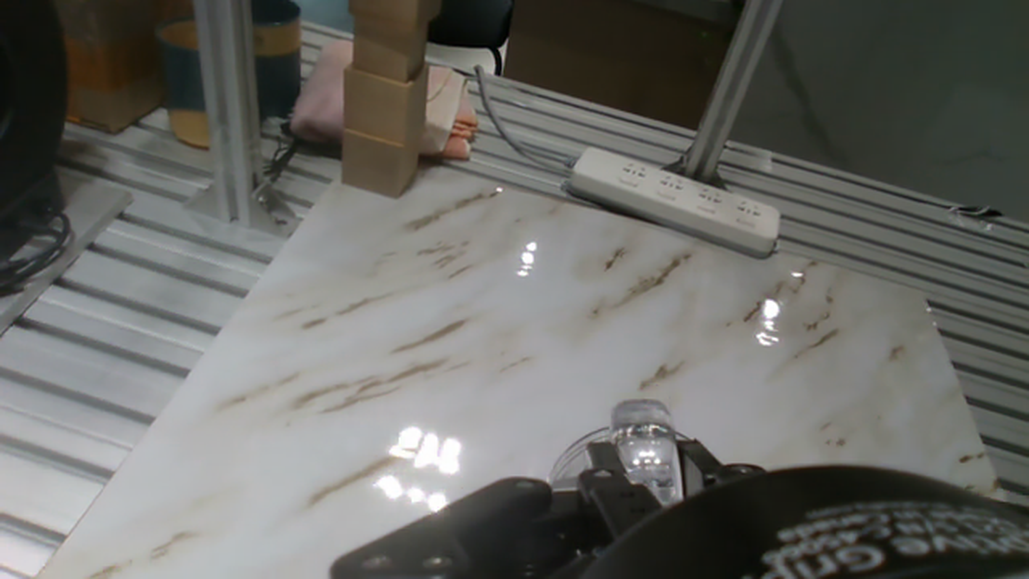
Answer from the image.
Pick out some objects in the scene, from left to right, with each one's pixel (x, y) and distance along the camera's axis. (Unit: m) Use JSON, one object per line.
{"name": "brown cardboard box", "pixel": [116, 79], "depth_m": 0.699}
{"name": "blue and yellow bucket", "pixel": [275, 23], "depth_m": 0.741}
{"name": "brown cardboard box", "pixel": [377, 106], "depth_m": 0.661}
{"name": "brown cardboard box", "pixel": [383, 52], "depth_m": 0.629}
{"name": "brown cardboard box", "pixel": [385, 168], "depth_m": 0.696}
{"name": "pink cloth bag", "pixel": [450, 114], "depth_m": 0.812}
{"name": "white power strip", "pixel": [648, 192], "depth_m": 0.762}
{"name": "brown cardboard box", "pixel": [664, 65], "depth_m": 2.226}

